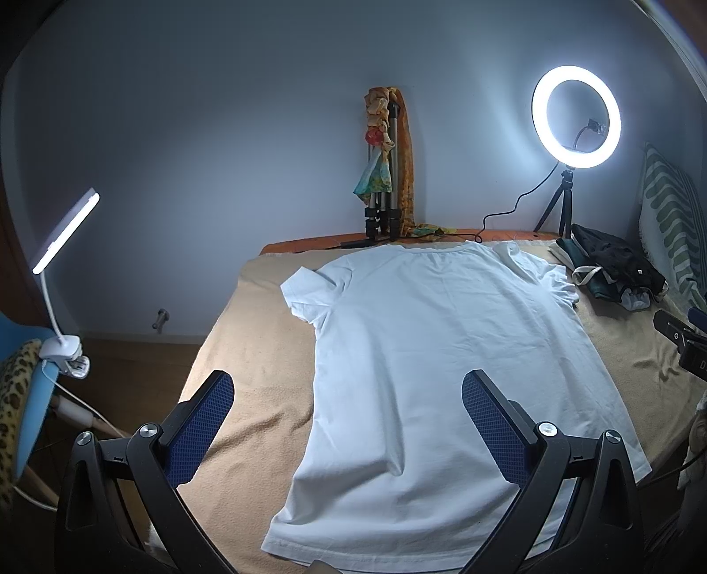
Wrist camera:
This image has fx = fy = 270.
From the camera's point of view, which is nearer: the point at [177, 375] or the point at [457, 98]? Return JSON.
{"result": "point at [457, 98]"}
Find the distance between the point at [324, 208] and the camera. [cm] Return JSON.
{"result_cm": 59.6}
Which one is less deep in the scene, the point at [459, 133] or the point at [499, 197]? Return JSON.
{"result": "point at [459, 133]"}
What depth would a depth sensor at the camera report for the point at [453, 163]? [cm] Return JSON.
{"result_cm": 52.6}
How far is the point at [177, 375] from the point at [499, 197]? [cm] Return JSON.
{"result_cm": 107.8}
